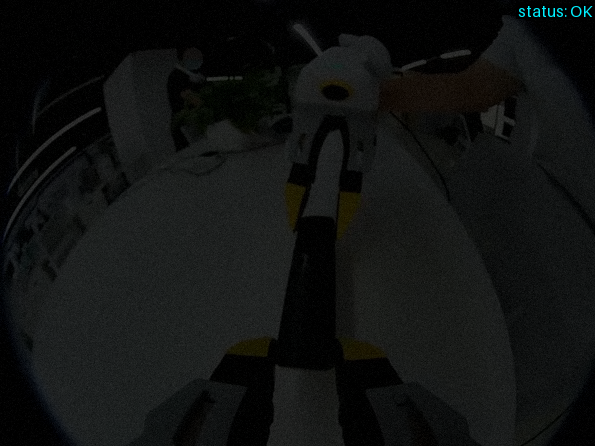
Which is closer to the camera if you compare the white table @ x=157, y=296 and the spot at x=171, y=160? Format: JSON {"estimate": "white table @ x=157, y=296"}
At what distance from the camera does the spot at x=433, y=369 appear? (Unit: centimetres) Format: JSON {"estimate_cm": 12.0}
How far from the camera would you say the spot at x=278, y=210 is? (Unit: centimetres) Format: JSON {"estimate_cm": 31.1}
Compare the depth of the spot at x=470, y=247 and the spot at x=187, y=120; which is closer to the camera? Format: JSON {"estimate": "spot at x=470, y=247"}
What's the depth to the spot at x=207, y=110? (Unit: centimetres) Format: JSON {"estimate_cm": 43.6}
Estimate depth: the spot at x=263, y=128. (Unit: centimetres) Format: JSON {"estimate_cm": 55.8}
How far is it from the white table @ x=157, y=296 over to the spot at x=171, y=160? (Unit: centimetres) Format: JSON {"estimate_cm": 88.3}
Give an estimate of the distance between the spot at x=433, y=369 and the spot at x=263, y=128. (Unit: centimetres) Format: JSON {"estimate_cm": 69.7}
